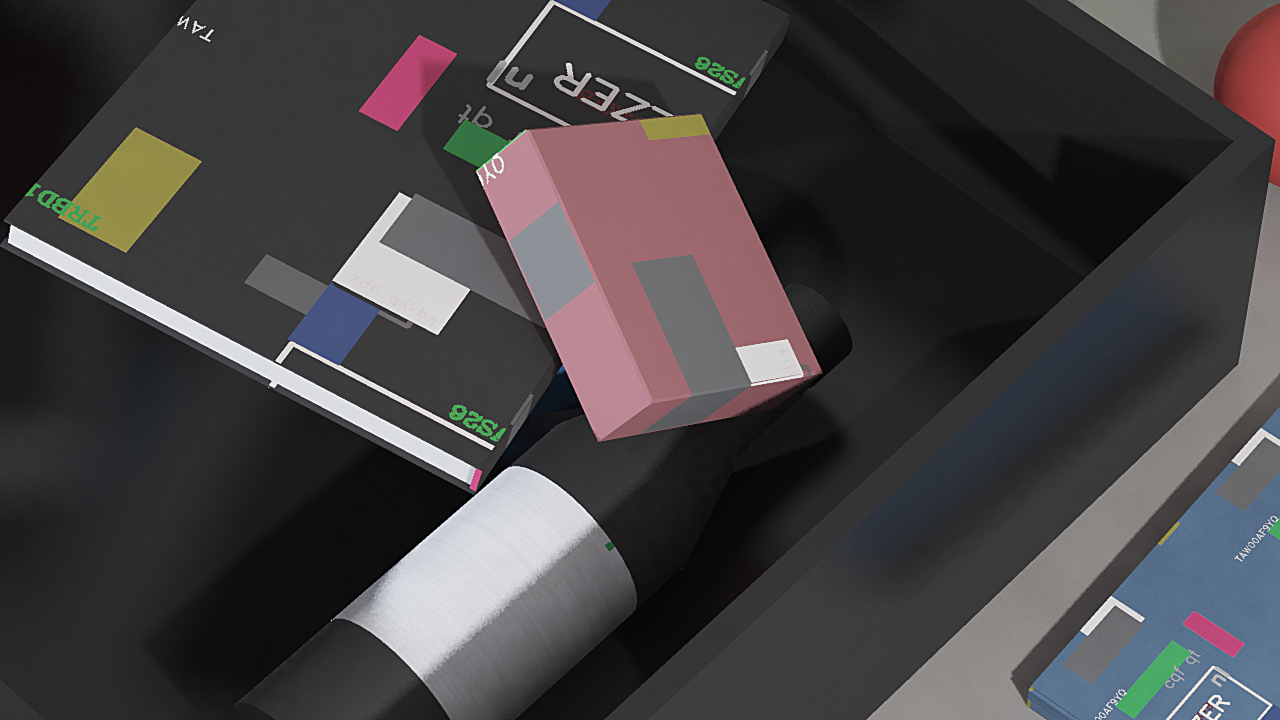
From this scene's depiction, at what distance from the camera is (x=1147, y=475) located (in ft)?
3.974

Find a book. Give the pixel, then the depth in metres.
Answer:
(365, 192), 1.148 metres

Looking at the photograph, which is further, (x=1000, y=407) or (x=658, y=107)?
(x=658, y=107)

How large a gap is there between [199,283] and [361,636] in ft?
0.381

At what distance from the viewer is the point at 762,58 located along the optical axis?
1.231 m

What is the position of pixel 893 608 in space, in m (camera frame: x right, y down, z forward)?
(0.077, 0.075, 1.124)

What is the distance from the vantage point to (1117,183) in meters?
1.201

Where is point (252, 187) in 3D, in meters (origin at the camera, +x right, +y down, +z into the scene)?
(-0.119, -0.053, 1.139)

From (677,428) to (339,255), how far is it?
12.1 centimetres

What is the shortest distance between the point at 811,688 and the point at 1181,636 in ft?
0.426

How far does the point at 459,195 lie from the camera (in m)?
1.157

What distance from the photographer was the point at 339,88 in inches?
46.24

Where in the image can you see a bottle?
[528, 569]

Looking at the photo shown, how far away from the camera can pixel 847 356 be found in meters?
1.239

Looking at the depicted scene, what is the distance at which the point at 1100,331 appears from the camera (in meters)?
1.119

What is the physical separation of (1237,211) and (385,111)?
26.8 centimetres

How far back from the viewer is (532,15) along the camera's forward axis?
1217 mm

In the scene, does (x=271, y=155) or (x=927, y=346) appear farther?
(x=927, y=346)

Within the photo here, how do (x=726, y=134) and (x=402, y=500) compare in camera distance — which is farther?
(x=726, y=134)
